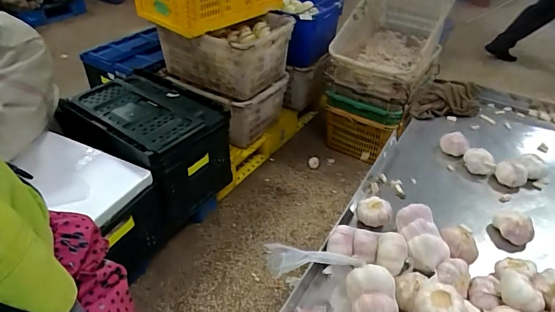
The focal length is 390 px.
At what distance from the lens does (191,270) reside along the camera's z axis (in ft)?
5.350

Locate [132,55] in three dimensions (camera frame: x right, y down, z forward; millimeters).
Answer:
(-760, -528, 2038)

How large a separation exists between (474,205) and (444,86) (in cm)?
39.8

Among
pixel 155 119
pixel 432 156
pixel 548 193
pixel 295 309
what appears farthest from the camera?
pixel 155 119

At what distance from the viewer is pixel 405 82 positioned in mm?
1755

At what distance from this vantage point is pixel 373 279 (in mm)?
541

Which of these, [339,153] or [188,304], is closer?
[188,304]

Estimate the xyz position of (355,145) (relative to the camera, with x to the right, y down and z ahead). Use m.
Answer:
(0.424, -0.058, 2.103)

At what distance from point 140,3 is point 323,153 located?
4.080 feet

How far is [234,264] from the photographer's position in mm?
1643

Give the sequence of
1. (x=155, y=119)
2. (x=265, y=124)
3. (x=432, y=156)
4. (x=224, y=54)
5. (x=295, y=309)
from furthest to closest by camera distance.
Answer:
1. (x=265, y=124)
2. (x=224, y=54)
3. (x=155, y=119)
4. (x=432, y=156)
5. (x=295, y=309)

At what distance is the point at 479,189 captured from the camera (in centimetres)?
77.9

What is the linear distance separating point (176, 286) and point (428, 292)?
129.6 cm

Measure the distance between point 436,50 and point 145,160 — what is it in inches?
61.23

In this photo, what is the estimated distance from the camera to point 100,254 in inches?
15.50

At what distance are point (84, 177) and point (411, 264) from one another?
3.822ft

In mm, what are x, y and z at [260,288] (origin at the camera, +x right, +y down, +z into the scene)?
(-69, 531, 1554)

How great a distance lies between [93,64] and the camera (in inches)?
78.64

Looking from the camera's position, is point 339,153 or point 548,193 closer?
point 548,193

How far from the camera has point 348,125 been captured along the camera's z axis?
6.772 feet

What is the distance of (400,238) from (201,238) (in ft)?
4.277

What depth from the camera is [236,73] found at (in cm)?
172.2

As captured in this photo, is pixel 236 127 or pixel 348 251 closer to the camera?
pixel 348 251
